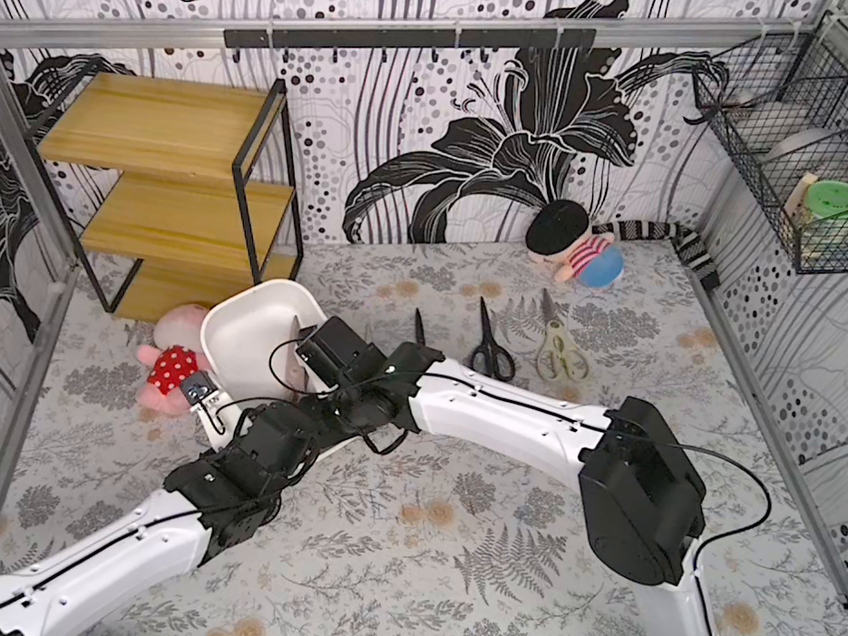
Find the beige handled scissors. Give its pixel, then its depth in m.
(555, 357), 1.067 m
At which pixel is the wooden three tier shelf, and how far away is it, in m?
(166, 195), 1.068 m
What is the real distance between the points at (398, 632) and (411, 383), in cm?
37.2
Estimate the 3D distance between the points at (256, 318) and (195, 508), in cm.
40.5
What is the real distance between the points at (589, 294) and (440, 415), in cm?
65.0
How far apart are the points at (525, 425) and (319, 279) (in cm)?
68.0
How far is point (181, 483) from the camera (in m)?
0.60
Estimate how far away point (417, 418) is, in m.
0.64
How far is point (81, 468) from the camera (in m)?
0.96
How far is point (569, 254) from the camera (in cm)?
116.5
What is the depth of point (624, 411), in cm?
53.7
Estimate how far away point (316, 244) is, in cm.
126.8
